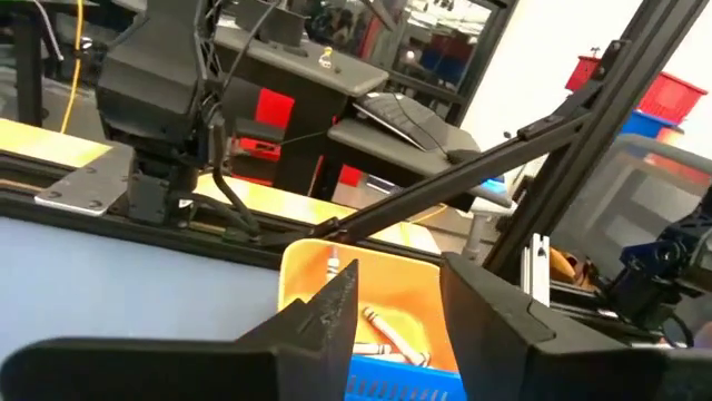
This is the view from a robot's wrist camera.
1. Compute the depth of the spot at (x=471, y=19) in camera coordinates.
I'd estimate 3.265m.
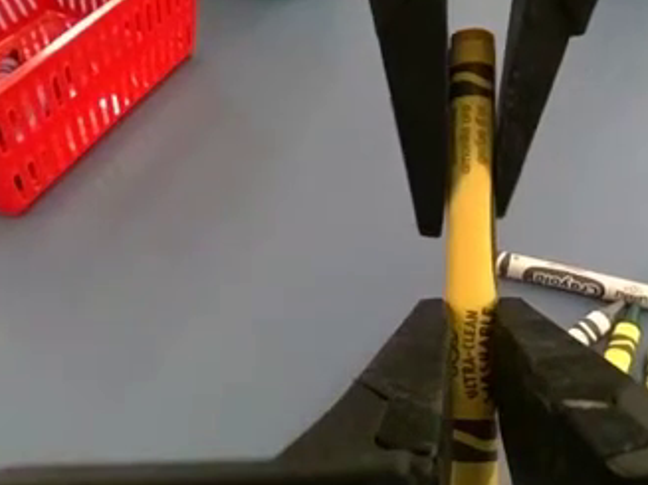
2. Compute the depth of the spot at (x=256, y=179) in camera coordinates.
I'd estimate 0.271m.
